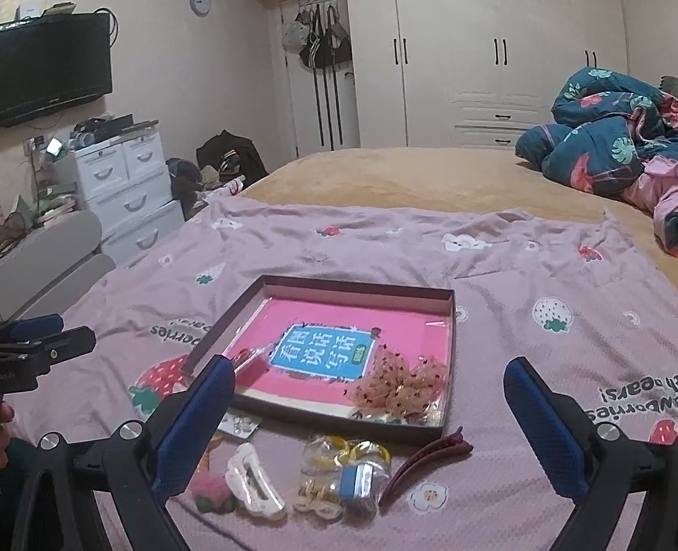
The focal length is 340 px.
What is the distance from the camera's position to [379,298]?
1.602 ft

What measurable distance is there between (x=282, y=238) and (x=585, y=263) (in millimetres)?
617

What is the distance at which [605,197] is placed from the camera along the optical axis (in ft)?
2.816

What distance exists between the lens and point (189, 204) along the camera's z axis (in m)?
1.719

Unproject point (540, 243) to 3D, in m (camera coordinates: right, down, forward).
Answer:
(0.404, -0.064, 0.585)

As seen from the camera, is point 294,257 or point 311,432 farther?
point 294,257

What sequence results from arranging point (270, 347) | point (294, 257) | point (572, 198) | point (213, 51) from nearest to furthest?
point (270, 347), point (294, 257), point (572, 198), point (213, 51)

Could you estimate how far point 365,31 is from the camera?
2.171 meters

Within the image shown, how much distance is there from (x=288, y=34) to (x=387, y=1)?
48.59 inches

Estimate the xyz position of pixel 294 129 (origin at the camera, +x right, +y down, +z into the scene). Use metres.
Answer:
(-0.511, -1.571, 3.372)

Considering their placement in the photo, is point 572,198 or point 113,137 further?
point 113,137

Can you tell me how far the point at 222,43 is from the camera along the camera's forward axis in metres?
2.196

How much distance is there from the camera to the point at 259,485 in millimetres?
243

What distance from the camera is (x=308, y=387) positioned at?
37.4 centimetres

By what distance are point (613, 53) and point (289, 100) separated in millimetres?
3200

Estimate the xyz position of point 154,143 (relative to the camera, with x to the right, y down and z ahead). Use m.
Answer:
(-0.970, -0.668, 1.445)

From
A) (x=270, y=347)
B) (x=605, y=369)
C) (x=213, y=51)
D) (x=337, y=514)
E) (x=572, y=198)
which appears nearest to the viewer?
(x=337, y=514)

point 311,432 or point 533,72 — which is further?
point 533,72

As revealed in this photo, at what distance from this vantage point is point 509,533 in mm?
182

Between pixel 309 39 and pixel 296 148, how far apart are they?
1228mm

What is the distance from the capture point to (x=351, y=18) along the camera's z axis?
2.139 metres

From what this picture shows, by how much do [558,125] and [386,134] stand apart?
66.99 inches

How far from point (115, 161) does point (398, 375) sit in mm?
1554
